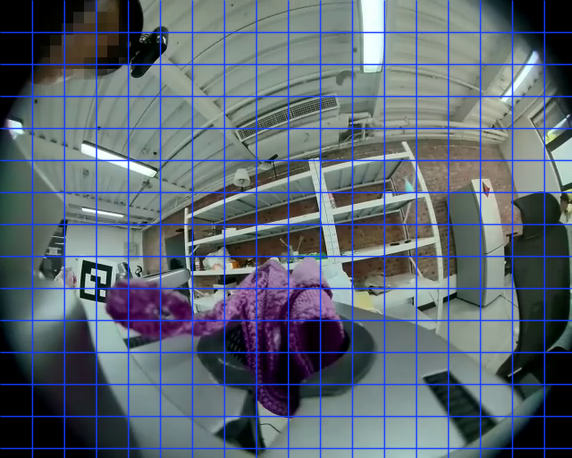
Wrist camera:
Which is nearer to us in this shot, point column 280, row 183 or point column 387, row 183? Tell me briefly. Point column 280, row 183, it seems.
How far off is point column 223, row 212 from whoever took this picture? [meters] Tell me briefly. Looks like 1.93 m.
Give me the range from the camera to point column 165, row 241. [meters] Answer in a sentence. The camera is 2.31 m from point column 165, row 241.
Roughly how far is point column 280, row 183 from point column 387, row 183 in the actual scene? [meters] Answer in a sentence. The distance is about 1.51 m.
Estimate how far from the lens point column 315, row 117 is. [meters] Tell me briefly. Maybe 1.37 m.
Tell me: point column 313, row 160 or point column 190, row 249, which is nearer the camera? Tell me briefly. Closer: point column 313, row 160
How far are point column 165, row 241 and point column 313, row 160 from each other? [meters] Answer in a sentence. I get 3.23 m.
